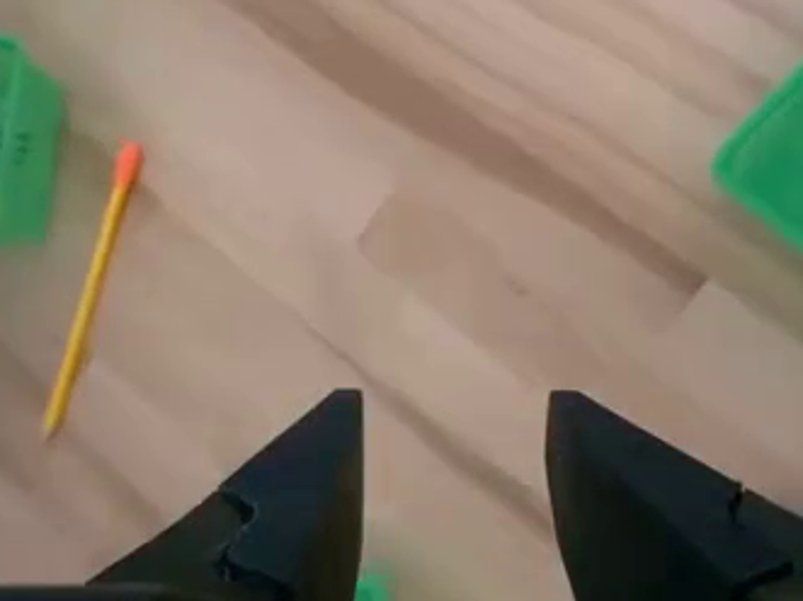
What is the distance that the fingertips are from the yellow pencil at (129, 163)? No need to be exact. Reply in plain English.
Right now, the yellow pencil at (129, 163) is 381 millimetres from the gripper tips.
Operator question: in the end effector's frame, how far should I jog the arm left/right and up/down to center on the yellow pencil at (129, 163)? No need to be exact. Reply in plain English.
The sideways and vertical offset from the gripper's axis to the yellow pencil at (129, 163) is 156 millimetres left and 36 millimetres down.
